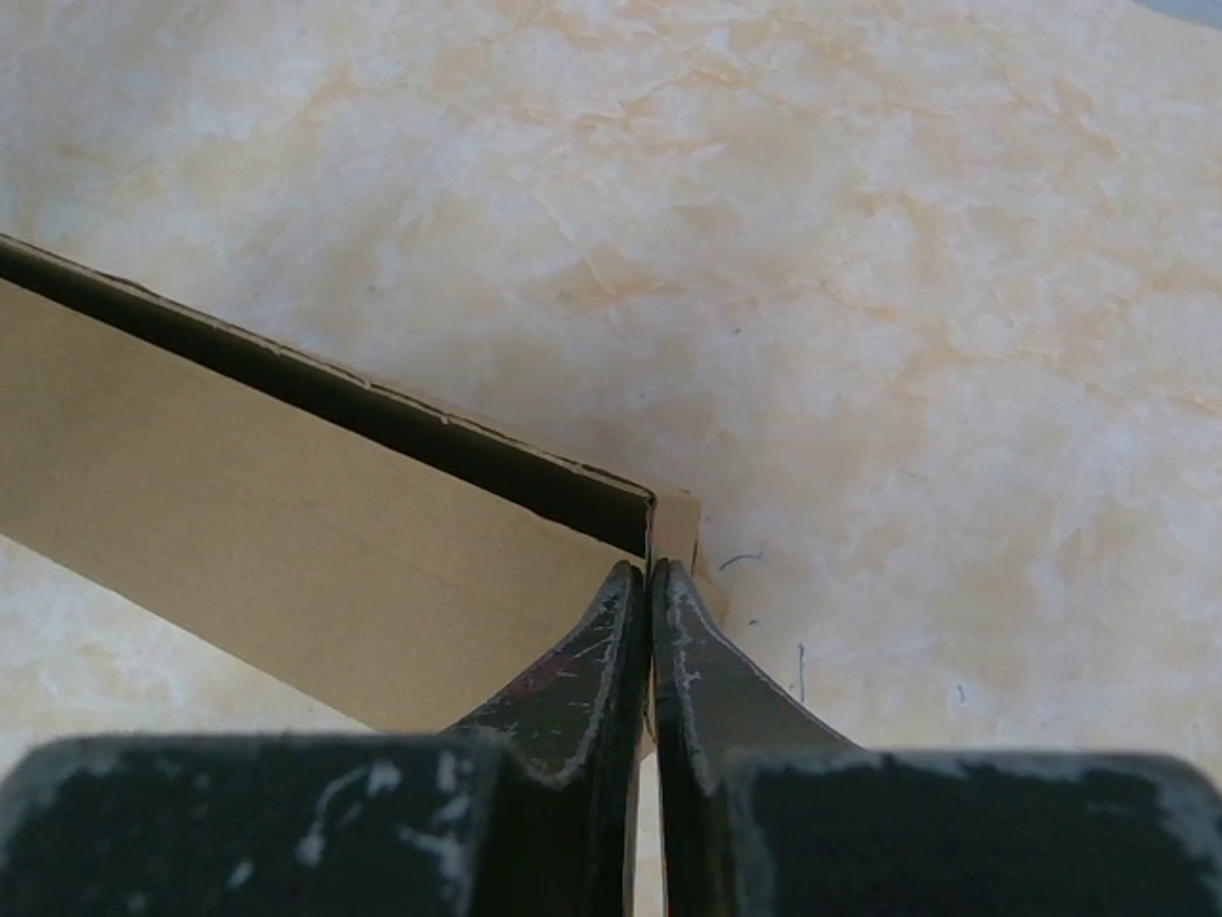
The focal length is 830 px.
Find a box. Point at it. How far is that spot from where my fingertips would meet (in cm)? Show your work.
Where the fingertips would meet: pixel (650, 578), depth ≈ 14.9 cm
Box: pixel (359, 535), depth ≈ 19.1 cm
Forward = object depth − fingertip depth = 19.1 − 14.9 = 4.2 cm
Right of the fingertips ≈ -6.8 cm
Down from the fingertips ≈ -0.4 cm
Straight-line distance = √(forward² + right² + down²) = √(4.2² + (-6.8)² + (-0.4)²) = 8.0 cm
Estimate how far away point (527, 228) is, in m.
0.418
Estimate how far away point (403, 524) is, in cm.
19.0
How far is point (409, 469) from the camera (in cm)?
19.2
